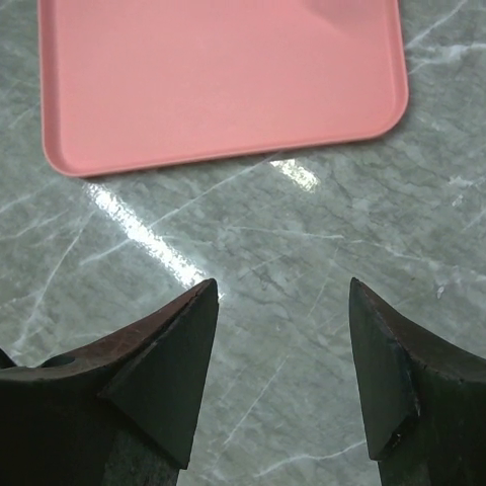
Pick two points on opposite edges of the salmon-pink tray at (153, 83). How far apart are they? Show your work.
True size ≈ 31.3 cm
Opposite edges: (42, 88), (407, 88)
Size in the image = 407 − 42 = 365 px
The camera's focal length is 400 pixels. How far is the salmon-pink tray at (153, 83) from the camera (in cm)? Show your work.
Depth = focal length × true size ÷ size in the image = 400 × 31.3 ÷ 365 = 34.3 cm
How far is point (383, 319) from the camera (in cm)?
10.2
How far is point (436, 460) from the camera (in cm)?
6.2
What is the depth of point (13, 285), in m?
0.349
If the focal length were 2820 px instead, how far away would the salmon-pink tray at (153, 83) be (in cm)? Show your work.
Depth = focal length × true size ÷ size in the image = 2820 × 31.3 ÷ 365 = 241.8 cm
